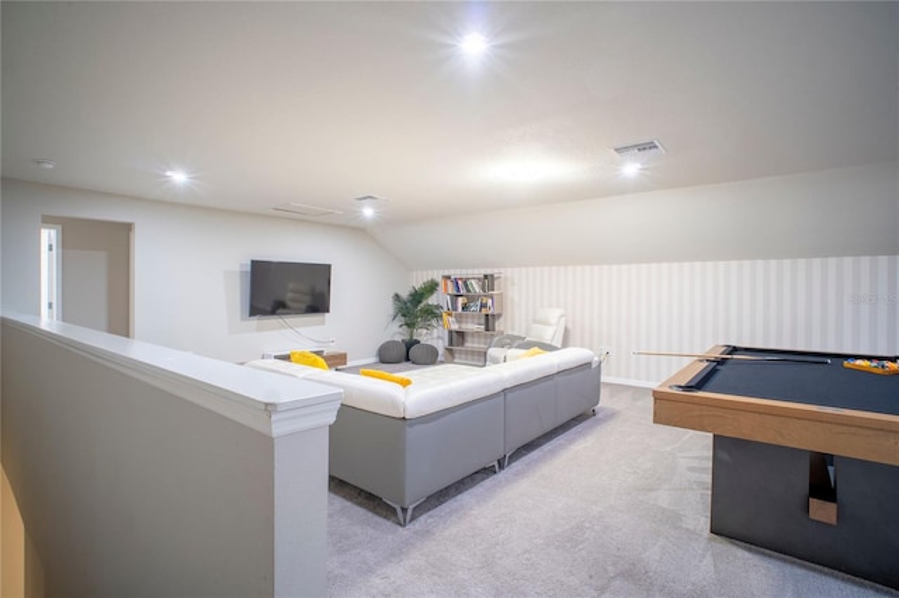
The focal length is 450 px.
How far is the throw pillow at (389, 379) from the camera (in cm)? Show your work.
Edges: (360, 369), (411, 384)
Real size ≈ 34.1 cm
Size in the image = √((411 - 360)² + (384 - 369)²) = 53 px
Depth = focal length × real size / size in the image = 450 × 34.1 / 53 = 289.5 cm
